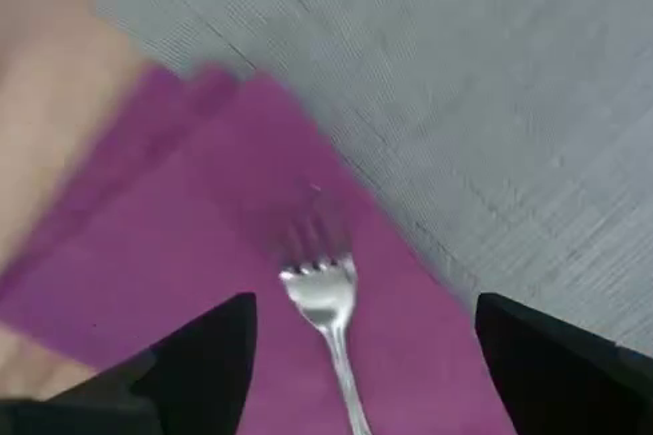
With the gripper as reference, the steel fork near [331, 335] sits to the left.
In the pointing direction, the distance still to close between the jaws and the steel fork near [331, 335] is 6 centimetres.
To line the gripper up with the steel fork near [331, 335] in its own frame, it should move 1 centimetre to the left and 4 centimetres down.
